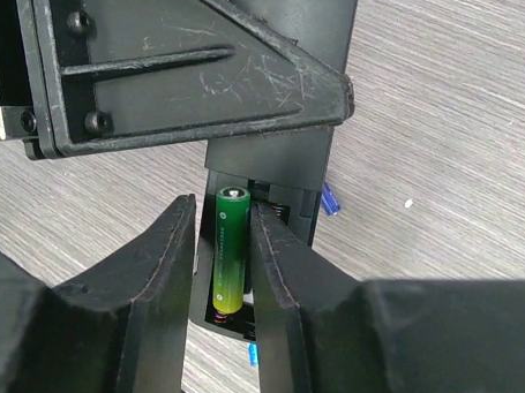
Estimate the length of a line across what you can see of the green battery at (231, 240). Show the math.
Physical size ≈ 4.2 cm
Edges: (228, 314), (234, 187)
Size in the image = sqrt((234 - 228)^2 + (314 - 187)^2) = 127 px
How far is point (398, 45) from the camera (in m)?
0.315
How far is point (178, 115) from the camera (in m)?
0.133
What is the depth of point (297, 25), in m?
0.129
